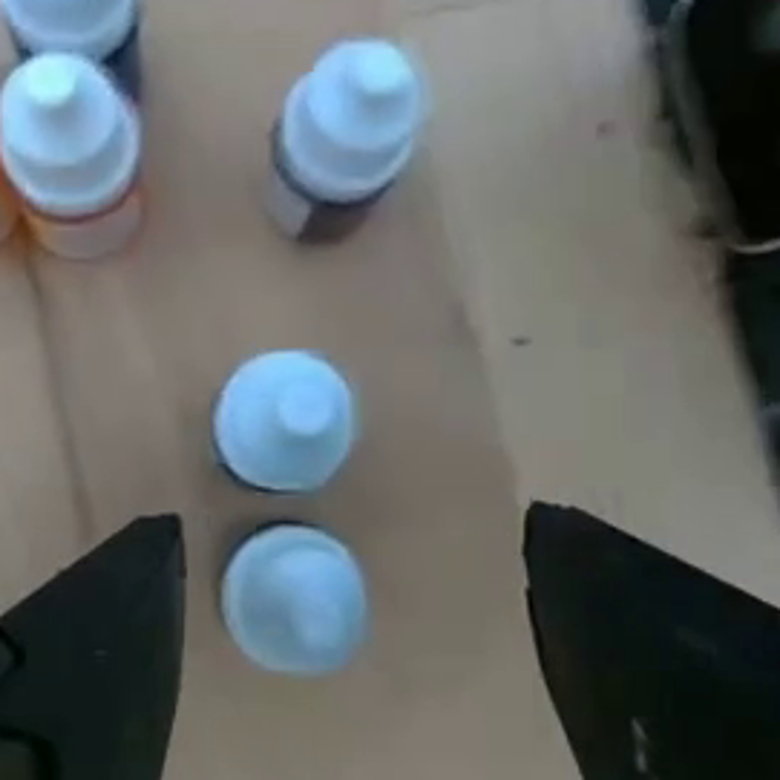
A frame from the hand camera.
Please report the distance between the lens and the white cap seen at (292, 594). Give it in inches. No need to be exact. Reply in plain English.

Seen from the camera, the white cap seen at (292, 594) lies at a depth of 4 in.

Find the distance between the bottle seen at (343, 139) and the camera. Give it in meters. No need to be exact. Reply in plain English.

The range from the camera to the bottle seen at (343, 139) is 0.11 m.

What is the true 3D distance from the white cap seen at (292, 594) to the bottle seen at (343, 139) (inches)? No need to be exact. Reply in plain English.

The estimated distance from the bottle seen at (343, 139) to the white cap seen at (292, 594) is 2 in.

